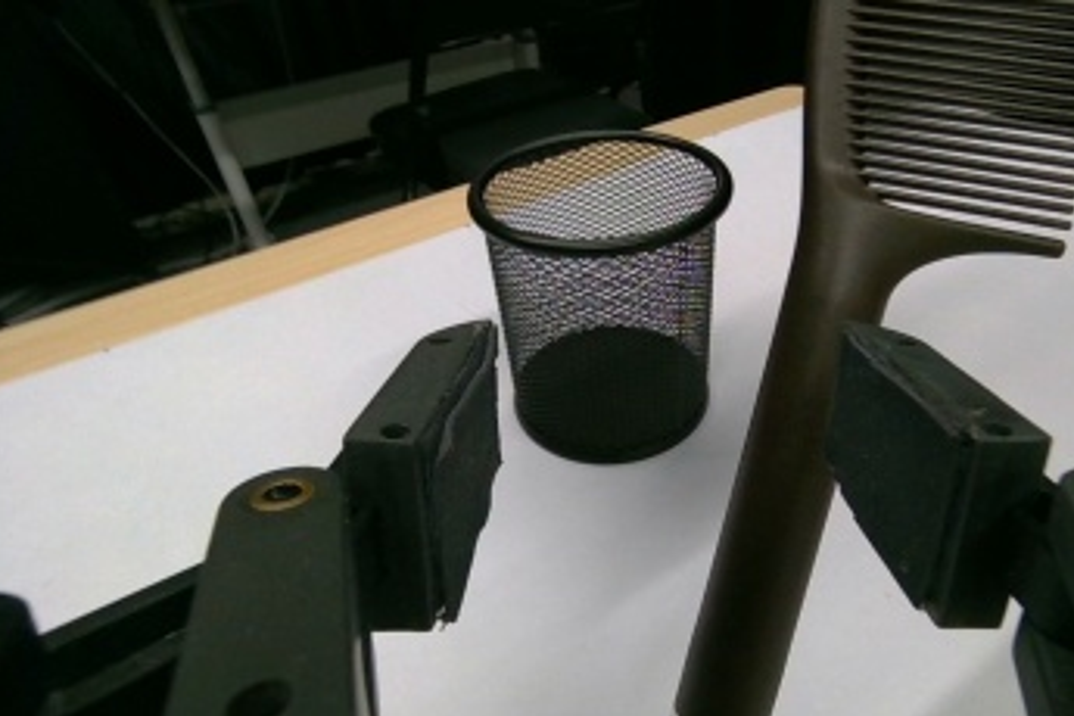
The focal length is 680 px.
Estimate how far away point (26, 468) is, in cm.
27.3
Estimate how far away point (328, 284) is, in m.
0.372
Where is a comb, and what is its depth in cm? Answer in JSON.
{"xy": [951, 85], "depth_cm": 12.3}
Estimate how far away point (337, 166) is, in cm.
191.7
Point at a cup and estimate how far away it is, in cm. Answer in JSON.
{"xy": [596, 207], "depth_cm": 27.8}
